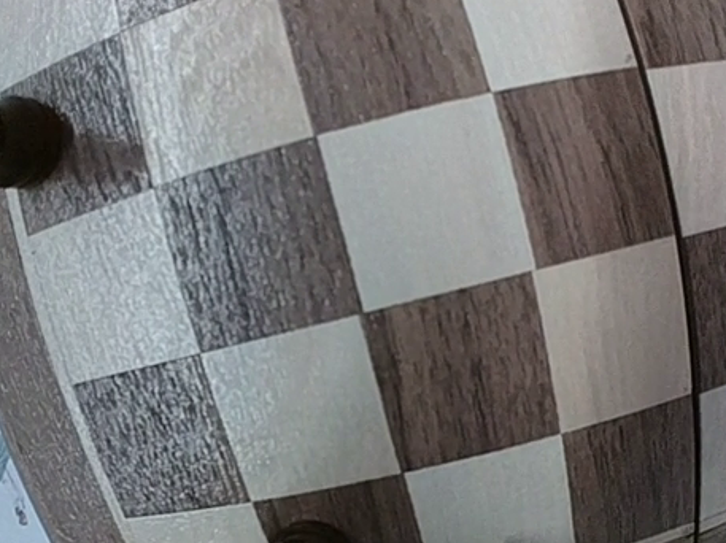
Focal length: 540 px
camera depth of the point at x=310, y=332 (meters):
0.091
distance the point at x=310, y=332 to the point at x=409, y=211 (meters):
0.026
the point at x=409, y=211 depth (meters):
0.088
